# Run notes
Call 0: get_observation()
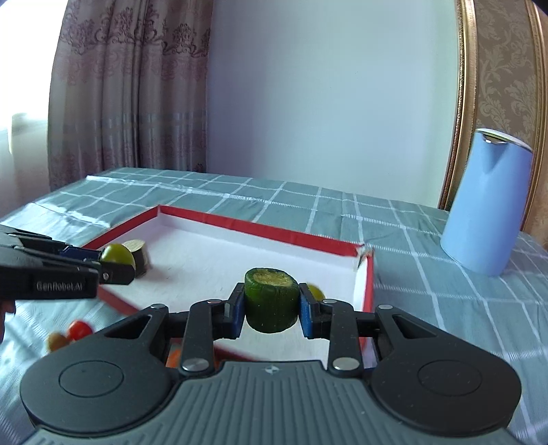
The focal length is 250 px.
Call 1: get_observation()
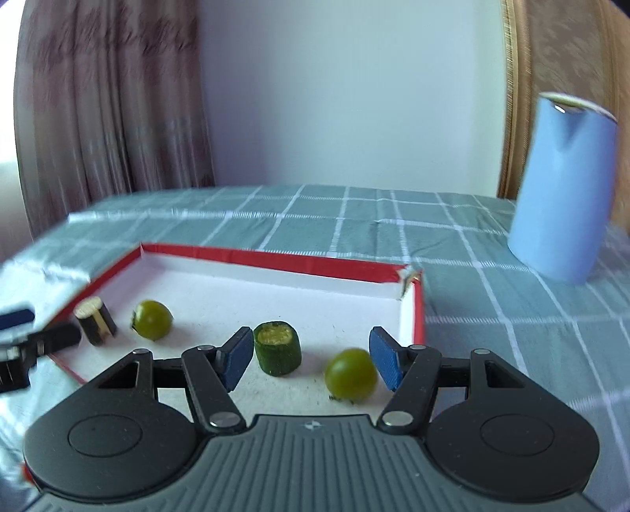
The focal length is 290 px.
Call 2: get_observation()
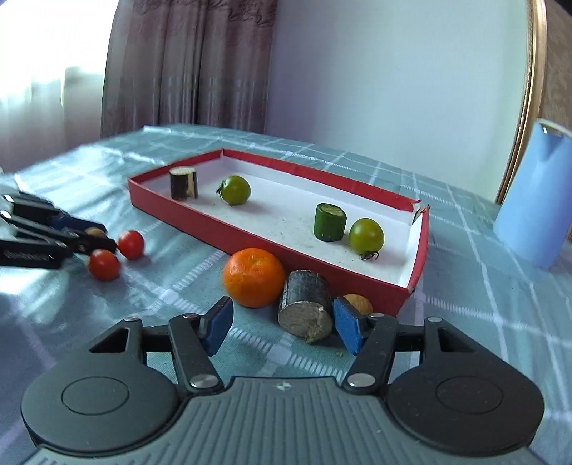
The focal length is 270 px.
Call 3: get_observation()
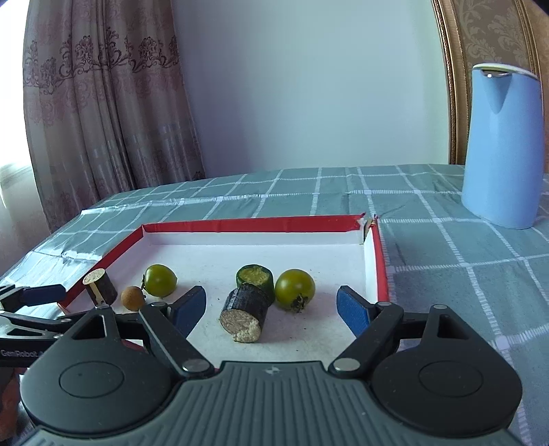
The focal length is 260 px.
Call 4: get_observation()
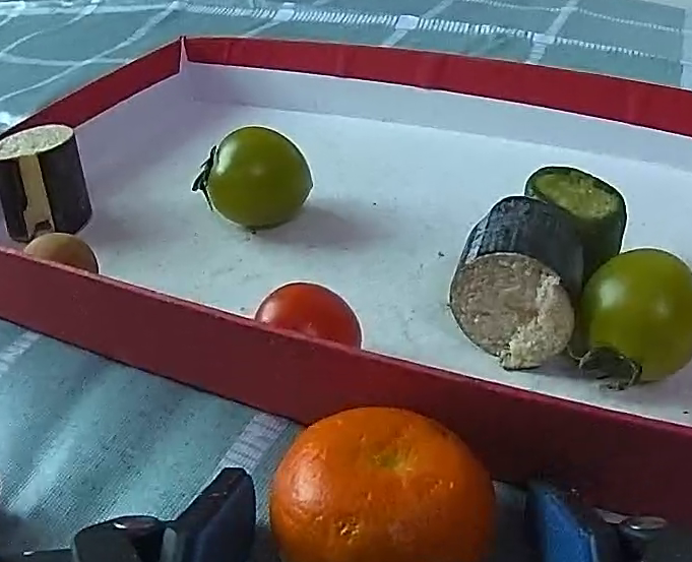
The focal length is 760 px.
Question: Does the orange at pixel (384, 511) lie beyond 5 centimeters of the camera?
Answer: yes

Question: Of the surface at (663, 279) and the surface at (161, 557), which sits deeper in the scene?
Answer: surface at (663, 279)

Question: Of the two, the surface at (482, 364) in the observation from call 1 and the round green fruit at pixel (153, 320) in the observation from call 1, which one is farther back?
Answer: round green fruit at pixel (153, 320) in the observation from call 1

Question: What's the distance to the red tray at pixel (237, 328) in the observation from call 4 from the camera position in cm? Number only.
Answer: 17.9

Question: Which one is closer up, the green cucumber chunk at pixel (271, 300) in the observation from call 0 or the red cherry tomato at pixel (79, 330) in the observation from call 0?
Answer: green cucumber chunk

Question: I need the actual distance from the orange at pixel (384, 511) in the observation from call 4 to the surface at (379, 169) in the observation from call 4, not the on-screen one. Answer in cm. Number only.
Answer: 20.1

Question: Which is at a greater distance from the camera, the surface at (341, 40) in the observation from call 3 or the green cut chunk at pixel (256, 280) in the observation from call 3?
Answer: surface at (341, 40) in the observation from call 3

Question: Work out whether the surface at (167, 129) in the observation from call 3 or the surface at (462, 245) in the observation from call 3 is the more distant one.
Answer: surface at (167, 129) in the observation from call 3

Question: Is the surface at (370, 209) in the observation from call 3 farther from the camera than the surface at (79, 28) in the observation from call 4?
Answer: no

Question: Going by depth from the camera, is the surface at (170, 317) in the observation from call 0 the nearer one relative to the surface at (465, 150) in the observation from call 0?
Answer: yes

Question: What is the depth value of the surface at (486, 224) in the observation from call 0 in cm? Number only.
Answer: 30.3

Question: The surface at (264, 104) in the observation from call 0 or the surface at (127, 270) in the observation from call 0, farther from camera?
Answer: surface at (264, 104) in the observation from call 0

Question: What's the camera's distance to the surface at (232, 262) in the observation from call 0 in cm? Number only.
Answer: 32.0

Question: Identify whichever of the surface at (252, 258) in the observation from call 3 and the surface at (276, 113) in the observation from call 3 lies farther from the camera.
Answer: surface at (276, 113) in the observation from call 3

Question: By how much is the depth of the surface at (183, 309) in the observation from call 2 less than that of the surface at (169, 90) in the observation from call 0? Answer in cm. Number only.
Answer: 91.8

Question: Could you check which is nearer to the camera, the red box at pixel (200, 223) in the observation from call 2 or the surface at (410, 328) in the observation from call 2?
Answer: surface at (410, 328) in the observation from call 2

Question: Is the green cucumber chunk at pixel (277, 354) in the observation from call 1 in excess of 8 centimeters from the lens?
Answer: yes

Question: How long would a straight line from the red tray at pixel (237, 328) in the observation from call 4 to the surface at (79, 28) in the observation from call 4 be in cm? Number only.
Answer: 44.7

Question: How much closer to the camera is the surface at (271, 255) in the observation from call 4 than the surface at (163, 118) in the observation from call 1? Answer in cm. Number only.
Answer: 79.2

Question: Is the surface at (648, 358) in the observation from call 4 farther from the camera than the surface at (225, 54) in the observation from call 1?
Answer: no

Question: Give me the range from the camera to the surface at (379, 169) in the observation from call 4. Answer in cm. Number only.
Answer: 30.3

